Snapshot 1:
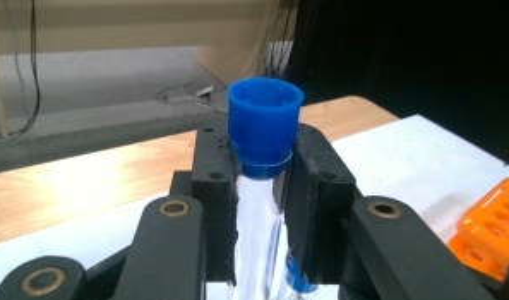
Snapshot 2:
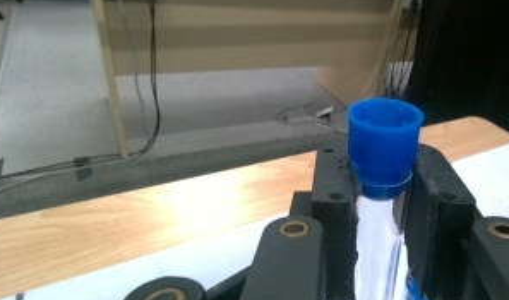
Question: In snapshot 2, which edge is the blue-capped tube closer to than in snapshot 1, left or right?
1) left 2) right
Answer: 2)

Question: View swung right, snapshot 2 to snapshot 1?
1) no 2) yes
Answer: 2)

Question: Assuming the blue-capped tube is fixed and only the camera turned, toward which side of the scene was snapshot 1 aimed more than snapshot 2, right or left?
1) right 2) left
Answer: 1)

